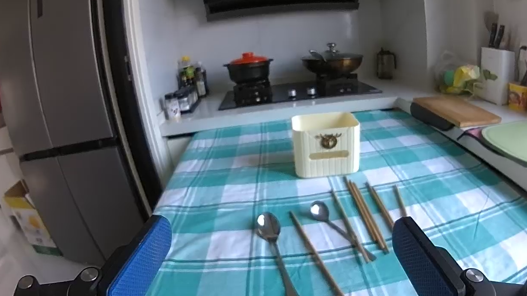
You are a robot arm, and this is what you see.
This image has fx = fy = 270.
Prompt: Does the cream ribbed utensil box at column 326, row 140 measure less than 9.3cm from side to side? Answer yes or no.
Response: no

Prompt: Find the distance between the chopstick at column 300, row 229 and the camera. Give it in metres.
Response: approximately 0.477m

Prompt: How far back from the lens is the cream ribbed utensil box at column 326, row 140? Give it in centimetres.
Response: approximately 60.6cm

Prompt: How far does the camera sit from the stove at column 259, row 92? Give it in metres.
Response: approximately 1.261m

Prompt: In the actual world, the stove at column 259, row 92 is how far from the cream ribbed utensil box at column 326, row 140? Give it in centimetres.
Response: approximately 72.6cm

